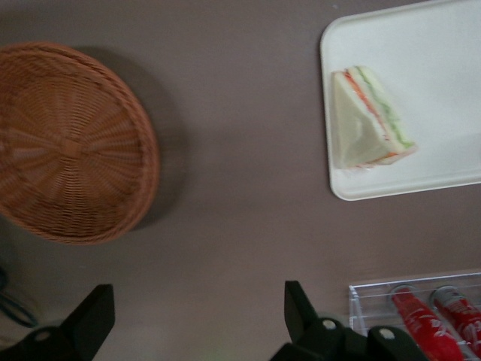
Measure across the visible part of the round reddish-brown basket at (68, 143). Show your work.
Real span ≈ 28.4 cm
Opposite edges: (80, 53), (80, 244)
Span in the image = 244 - 53 = 191 px
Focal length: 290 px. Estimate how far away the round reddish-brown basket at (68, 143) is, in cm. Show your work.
Depth = focal length × real span / span in the image = 290 × 28.4 / 191 = 43.1 cm
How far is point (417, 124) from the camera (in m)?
0.435
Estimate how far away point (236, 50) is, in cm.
41.3
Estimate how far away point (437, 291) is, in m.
0.527
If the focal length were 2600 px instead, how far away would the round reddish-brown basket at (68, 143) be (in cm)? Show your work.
Depth = focal length × real span / span in the image = 2600 × 28.4 / 191 = 386.6 cm
